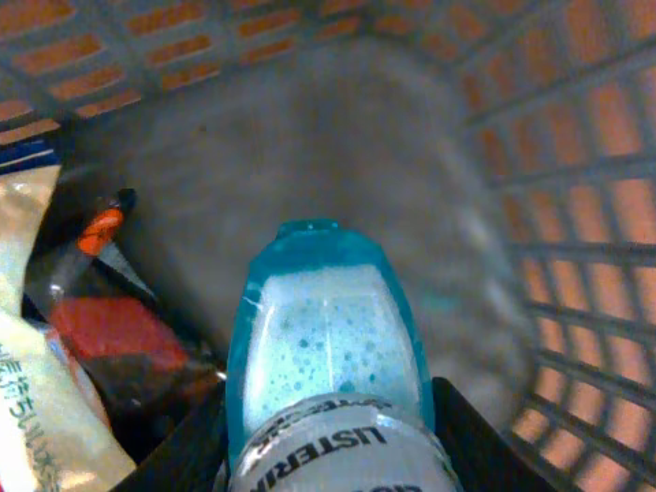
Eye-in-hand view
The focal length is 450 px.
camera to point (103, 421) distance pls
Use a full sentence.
As far as I can tell, point (103, 421) is 17.8 cm from the camera.

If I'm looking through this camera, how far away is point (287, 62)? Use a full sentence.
From the lens, point (287, 62) is about 21.5 cm away.

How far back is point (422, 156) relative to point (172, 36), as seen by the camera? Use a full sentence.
Depth-wise, point (422, 156) exceeds point (172, 36) by 7.9 cm.

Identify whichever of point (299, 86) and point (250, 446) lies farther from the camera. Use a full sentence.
Between point (299, 86) and point (250, 446), the one lying at greater depth is point (299, 86).

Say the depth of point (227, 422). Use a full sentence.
From the viewpoint of this photo, point (227, 422) is 8.2 cm away.

